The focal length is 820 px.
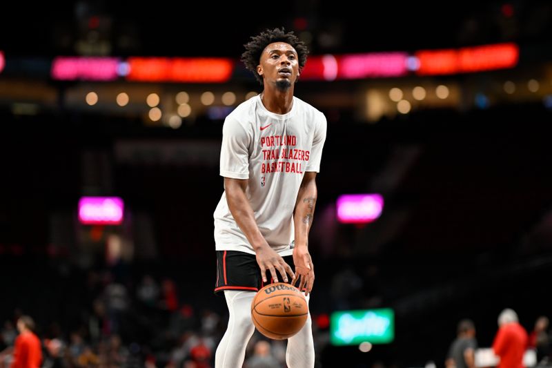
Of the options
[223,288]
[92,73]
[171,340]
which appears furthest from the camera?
[92,73]

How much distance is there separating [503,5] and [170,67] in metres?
15.5

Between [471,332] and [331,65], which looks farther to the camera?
[331,65]

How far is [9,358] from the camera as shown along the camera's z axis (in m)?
14.1

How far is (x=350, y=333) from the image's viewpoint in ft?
65.6

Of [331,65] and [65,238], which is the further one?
[331,65]

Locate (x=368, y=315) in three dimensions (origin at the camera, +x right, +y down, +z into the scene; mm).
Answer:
(2282, 3247, 20312)

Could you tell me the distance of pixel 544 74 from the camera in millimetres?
36438

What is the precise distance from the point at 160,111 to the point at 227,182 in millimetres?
35167

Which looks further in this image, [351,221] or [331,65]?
[331,65]

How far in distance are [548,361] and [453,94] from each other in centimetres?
2649

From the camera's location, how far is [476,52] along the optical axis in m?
35.3

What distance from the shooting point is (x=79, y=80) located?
120 ft

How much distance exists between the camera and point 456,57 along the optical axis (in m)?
35.9

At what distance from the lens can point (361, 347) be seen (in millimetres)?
20328

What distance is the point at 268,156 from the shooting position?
17.8 feet

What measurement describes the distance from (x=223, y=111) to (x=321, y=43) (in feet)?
18.4

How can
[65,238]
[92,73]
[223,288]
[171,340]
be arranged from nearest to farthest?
[223,288], [171,340], [65,238], [92,73]

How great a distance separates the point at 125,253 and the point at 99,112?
1030cm

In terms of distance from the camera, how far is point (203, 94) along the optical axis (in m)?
40.3

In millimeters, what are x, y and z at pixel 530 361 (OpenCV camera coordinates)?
(4877, 3392, 15688)

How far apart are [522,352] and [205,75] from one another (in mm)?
27040

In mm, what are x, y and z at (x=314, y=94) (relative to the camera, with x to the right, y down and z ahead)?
(1849, -4331, 39594)
